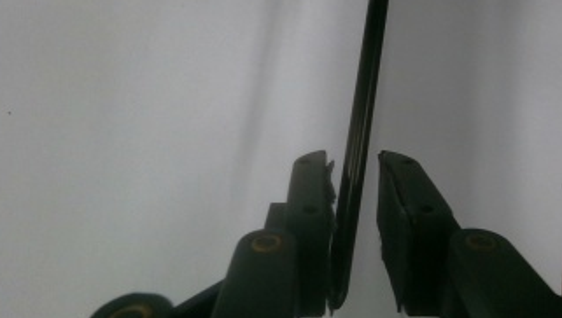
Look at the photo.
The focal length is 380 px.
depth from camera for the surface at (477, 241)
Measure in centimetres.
6.7 centimetres.
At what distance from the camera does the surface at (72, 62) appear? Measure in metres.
0.159 metres.
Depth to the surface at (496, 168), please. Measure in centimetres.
15.6 centimetres.
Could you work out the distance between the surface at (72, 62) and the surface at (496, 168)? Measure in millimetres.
182 millimetres.
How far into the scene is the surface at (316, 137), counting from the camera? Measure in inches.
6.2 inches.
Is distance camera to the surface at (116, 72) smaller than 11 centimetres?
No.
